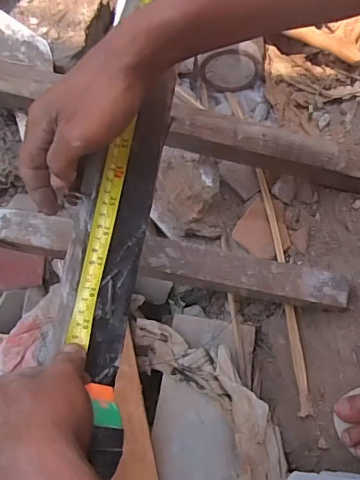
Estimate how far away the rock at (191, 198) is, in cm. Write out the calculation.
Opposite edges: (174, 148), (174, 238)
Actual size ≈ 12.5 cm
Size in the image = 238 - 148 = 90 px
Focal length ≈ 440 px
Distance = focal length * actual size / size in the image = 440 * 12.5 / 90 = 61.1 cm
